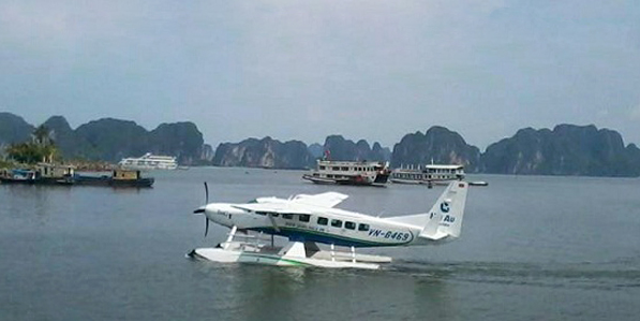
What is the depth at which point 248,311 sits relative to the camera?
2341 centimetres

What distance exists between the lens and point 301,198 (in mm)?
34907

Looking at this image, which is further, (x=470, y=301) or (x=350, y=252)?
(x=350, y=252)

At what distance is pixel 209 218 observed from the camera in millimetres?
33749

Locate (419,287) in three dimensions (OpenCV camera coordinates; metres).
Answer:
(3.30, 4.19, 27.77)

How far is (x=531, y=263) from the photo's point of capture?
34.6 m

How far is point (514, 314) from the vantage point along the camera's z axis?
24084 millimetres

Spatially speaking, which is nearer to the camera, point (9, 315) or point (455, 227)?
point (9, 315)

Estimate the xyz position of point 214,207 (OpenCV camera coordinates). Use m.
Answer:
(-4.20, 1.89, 33.53)

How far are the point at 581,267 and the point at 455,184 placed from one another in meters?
6.73

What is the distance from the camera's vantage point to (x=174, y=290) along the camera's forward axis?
26.0 meters

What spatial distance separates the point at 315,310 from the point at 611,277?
13.2 meters

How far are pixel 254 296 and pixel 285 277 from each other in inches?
141

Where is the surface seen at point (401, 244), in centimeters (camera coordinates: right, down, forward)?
(307, 315, 3154)

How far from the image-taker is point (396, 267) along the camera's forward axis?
31661 mm

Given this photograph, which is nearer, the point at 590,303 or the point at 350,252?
the point at 590,303

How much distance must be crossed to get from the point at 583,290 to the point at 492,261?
7137 mm

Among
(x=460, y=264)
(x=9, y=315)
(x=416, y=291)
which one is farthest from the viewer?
(x=460, y=264)

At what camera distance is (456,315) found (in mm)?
23911

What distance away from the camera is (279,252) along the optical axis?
32.5m

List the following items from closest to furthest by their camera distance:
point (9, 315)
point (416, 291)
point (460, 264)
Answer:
point (9, 315)
point (416, 291)
point (460, 264)

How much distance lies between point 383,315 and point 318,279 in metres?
5.82

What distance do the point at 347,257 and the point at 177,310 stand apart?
451 inches
